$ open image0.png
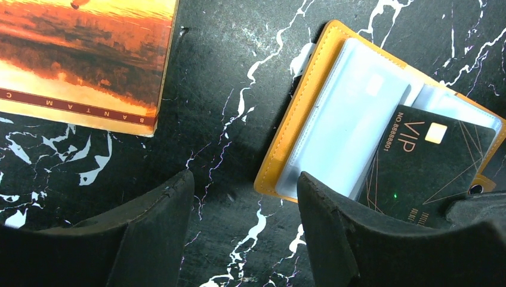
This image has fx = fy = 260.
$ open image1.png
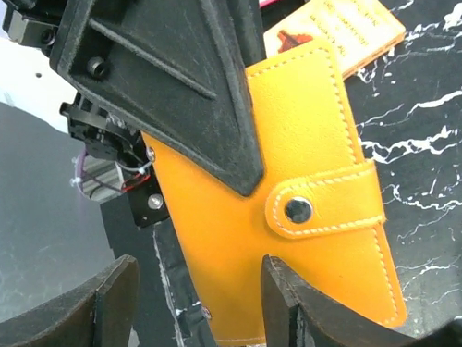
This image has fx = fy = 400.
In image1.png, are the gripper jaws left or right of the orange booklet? Left
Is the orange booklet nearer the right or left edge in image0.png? Left
